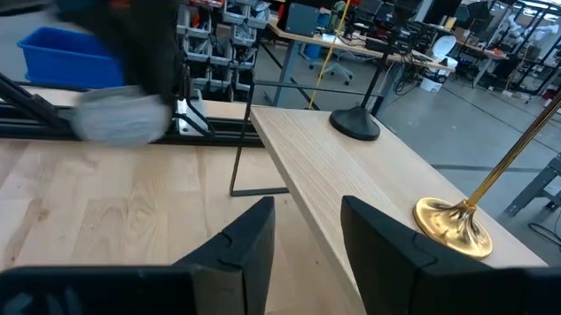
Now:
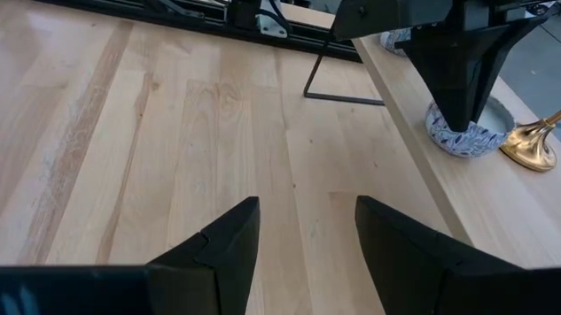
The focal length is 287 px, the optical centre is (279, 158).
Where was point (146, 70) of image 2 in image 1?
[34, 196]
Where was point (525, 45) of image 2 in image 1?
[440, 105]
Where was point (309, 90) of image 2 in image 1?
[235, 188]
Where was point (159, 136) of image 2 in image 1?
hidden
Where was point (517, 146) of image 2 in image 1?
[445, 235]
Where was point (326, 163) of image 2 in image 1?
hidden
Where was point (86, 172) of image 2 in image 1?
out of view
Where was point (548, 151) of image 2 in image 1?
[479, 232]
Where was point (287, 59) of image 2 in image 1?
[211, 157]
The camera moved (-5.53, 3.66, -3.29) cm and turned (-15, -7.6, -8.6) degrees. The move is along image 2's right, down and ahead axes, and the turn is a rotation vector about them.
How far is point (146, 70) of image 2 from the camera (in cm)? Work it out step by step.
Same point in image 1: (34, 196)
Lens distortion: small
With the camera's turn undone = (34, 196) rotated by (15, 7.6, 8.6) degrees = (93, 89)
Disparity in x = 93 - 146 = -53 px
Pixels from centre = 93 - 279 = -186 px
Depth = (focal length * move right - pixels from centre * move ahead) / disparity = (287 * (-5.53) - (-186) * (-3.29)) / (-53) = (-1587.11 - 611.94) / (-53) = -2199.05 / (-53) = 41.5 cm
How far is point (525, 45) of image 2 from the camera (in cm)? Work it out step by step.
Same point in image 1: (440, 105)
Lens distortion: small
With the camera's turn undone = (440, 105) rotated by (15, 7.6, 8.6) degrees = (525, 46)
Disparity in y = 46 - 45 = 1 px, too small to triangulate
Estimated depth ≈ 359.8 cm
